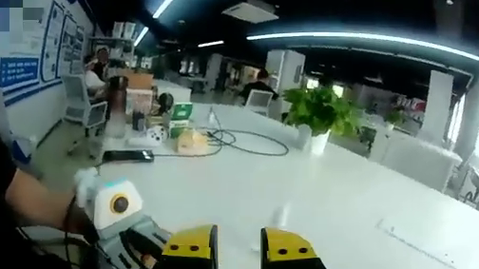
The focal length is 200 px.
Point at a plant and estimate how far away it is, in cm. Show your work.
Pixel: (316, 108)
Edge pixels: (320, 87), (321, 133)
Span in the image = sqrt((321 - 320)**2 + (133 - 87)**2) = 46 px
Actual span ~ 19.9 cm
Depth = focal length * actual span / span in the image = 200 * 19.9 / 46 = 86.5 cm
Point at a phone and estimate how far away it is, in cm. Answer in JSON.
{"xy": [135, 154], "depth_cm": 55.6}
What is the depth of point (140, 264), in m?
0.165
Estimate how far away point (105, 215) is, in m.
0.174
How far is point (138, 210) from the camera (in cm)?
22.3
